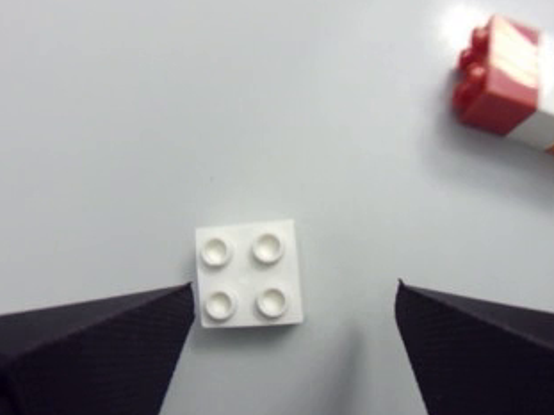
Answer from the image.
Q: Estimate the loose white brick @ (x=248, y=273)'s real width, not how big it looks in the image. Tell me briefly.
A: The loose white brick @ (x=248, y=273) has a width of 0.031 meters.
